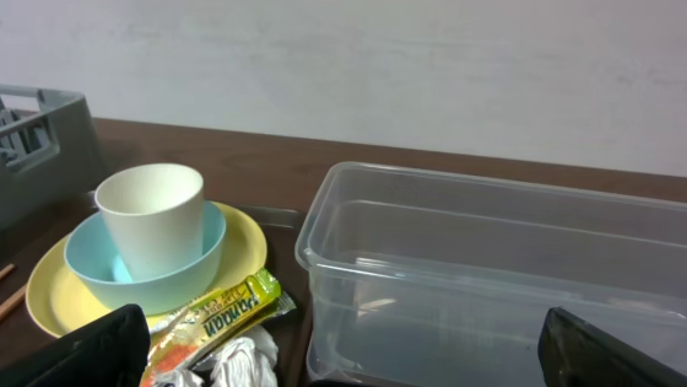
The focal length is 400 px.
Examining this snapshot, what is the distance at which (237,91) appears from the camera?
60.7 centimetres

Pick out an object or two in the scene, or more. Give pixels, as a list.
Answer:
- clear tub (526,272)

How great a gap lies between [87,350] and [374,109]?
547mm

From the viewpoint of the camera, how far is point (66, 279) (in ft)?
1.036

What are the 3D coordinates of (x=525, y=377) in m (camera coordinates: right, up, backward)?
(0.109, -0.110, -0.237)

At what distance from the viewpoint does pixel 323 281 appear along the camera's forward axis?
222 millimetres

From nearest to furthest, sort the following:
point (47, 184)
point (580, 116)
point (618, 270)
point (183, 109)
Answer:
point (618, 270)
point (47, 184)
point (580, 116)
point (183, 109)

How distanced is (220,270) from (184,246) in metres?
0.055

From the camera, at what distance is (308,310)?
12.44 inches

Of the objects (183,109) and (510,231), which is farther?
(183,109)

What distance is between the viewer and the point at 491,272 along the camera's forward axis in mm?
360

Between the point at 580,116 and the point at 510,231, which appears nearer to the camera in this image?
the point at 510,231

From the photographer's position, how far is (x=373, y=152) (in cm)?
59.4

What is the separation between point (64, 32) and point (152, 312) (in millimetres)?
541

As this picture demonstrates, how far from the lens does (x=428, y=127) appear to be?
59.2 centimetres

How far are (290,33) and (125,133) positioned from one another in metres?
0.300

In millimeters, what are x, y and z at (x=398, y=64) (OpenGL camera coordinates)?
(76, 179, -555)

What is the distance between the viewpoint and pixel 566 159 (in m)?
0.587
